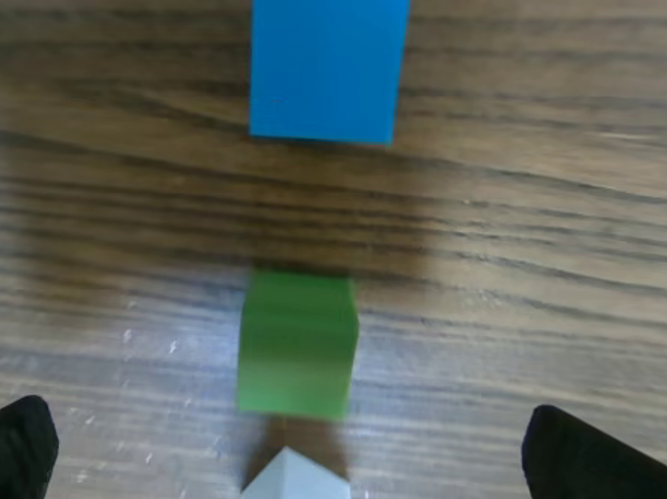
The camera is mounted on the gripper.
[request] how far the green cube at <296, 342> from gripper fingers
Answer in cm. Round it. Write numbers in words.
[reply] Two centimetres.
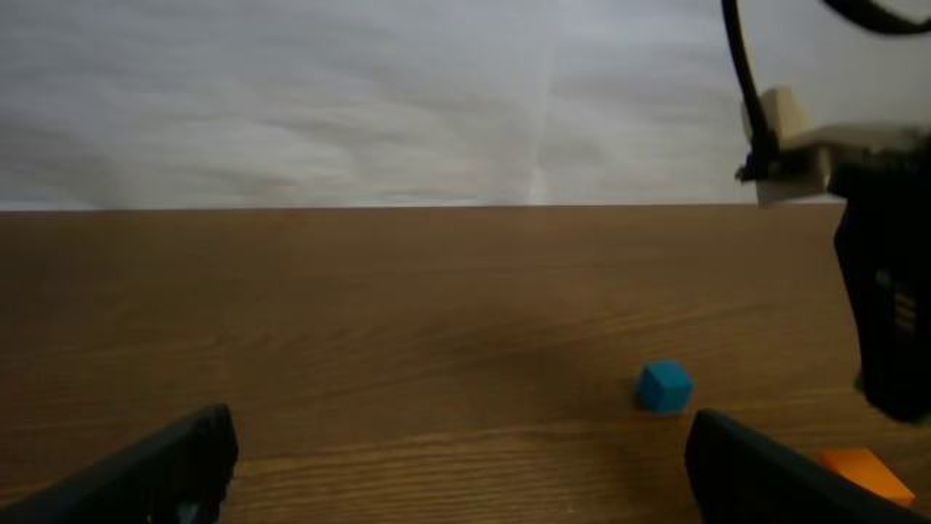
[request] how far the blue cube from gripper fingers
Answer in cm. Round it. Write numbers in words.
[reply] Twenty-nine centimetres.
